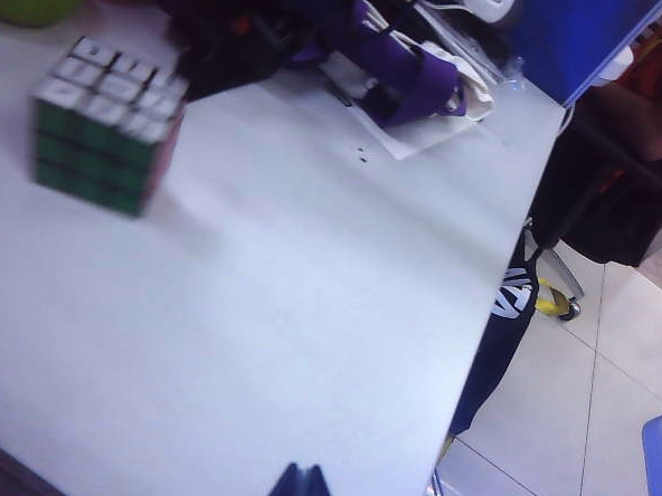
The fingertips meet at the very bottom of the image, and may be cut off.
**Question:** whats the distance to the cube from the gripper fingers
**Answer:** Roughly 20.7 cm

